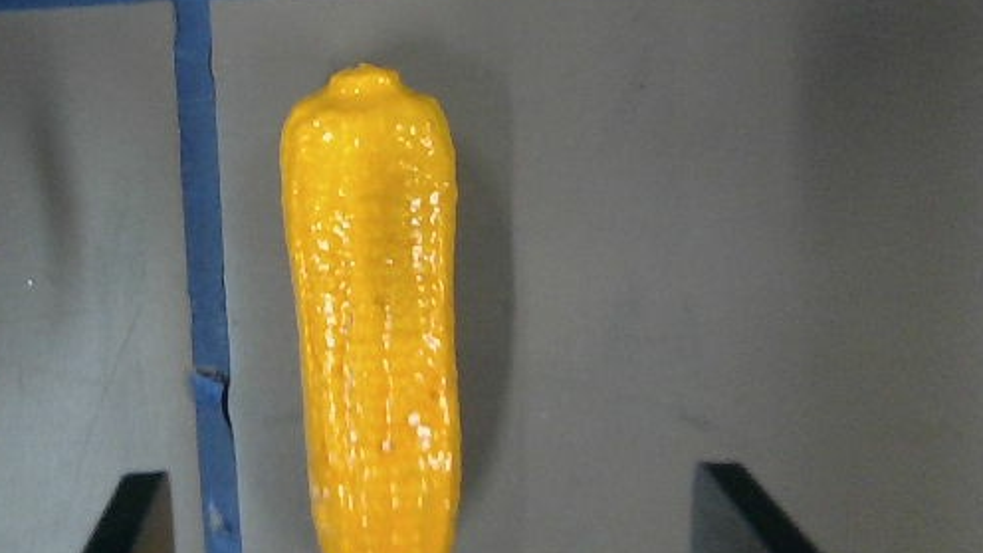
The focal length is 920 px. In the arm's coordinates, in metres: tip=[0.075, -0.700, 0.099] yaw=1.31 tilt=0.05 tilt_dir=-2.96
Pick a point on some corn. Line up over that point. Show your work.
Corn: at (375, 365)
Where the gripper would land: (417, 411)
Offset right in the picture ≈ -0.009 m
Offset up in the picture ≈ 0.011 m
Picture right, in the arm's axes = (cos(yaw), sin(yaw)) = (cos(1.31), sin(1.31)) = (0.258, 0.966)
Picture up, in the arm's axes = (-sin(yaw), cos(yaw)) = (-0.966, 0.258)
Move = offset right × picture right + offset up × picture up = -0.009 × (0.258, 0.966) + 0.011 × (-0.966, 0.258) = (-0.013, -0.006) m
New position = tip + move = (0.075, -0.700) + (-0.013, -0.006) = (0.062, -0.706) m
Distance to move = √((-0.013)² + (-0.006)²) = 0.014 m
Lined up already (within 0.02 m)? 0.014 < 0.02, so yes
